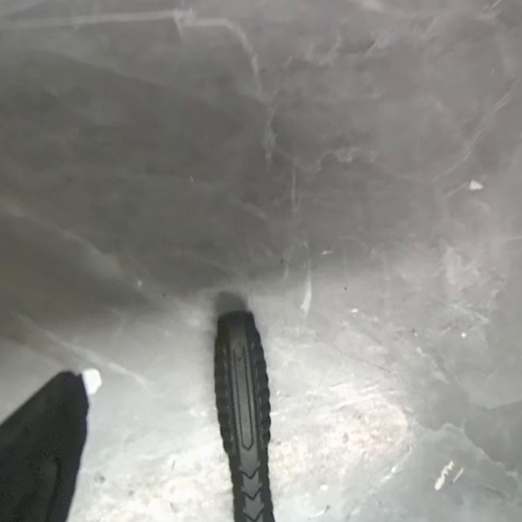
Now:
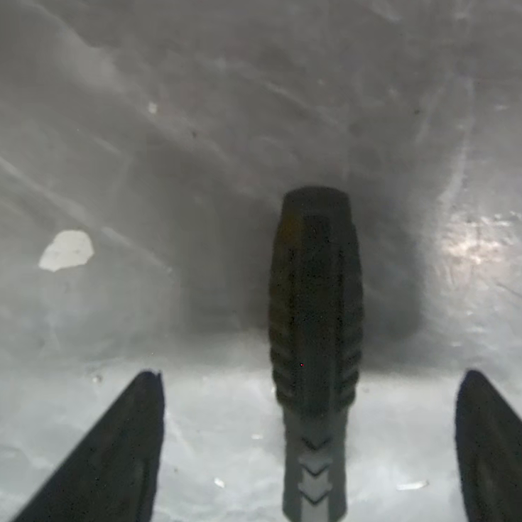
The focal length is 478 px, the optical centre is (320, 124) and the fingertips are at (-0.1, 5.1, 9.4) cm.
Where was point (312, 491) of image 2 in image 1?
[252, 512]
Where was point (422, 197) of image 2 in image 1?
[292, 308]
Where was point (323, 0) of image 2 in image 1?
[228, 213]
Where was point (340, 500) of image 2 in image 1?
[271, 520]
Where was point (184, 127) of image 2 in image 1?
[158, 291]
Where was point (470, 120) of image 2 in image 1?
[309, 261]
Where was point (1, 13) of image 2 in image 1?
[53, 243]
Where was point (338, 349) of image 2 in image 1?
[257, 397]
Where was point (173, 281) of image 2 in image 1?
[153, 391]
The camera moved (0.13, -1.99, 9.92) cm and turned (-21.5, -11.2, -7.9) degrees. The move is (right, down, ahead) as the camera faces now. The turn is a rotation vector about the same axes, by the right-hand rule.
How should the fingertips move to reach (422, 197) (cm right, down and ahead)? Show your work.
Match in image 1: (292, 308)
Lens distortion: small, but non-square pixels can throw off triangulation
Depth by eye ≈ 10.2 cm
Right of the camera = (x − centre x) × depth / focal length = (422 − 320) × 10.2 / 478 = 2.2 cm
Down from the camera = (y − centre y) × depth / focal length = (197 − 124) × 10.2 / 478 = 1.6 cm
Offset = (right, down, depth) − fingertips = (2.2, 1.6, 10.2) − (-0.1, 5.1, 9.4) = (2.3, -3.5, 0.8) cm
Would closing now pinch that exact spot? no
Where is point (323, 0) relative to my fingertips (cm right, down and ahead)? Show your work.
Match in image 1: (228, 213)
Lens distortion: small, but non-square pixels can throw off triangulation
Depth by eye ≈ 9.4 cm
Right of the camera = (x − centre x) × depth / focal length = (323 − 320) × 9.4 / 478 = 0.1 cm
Down from the camera = (y − centre y) × depth / focal length = (0 − 124) × 9.4 / 478 = -2.4 cm
Offset = (right, down, depth) − fingertips = (0.1, -2.4, 9.4) − (-0.1, 5.1, 9.4) = (0.2, -7.5, 0.0) cm
Would closing now pinch that exact spot? no
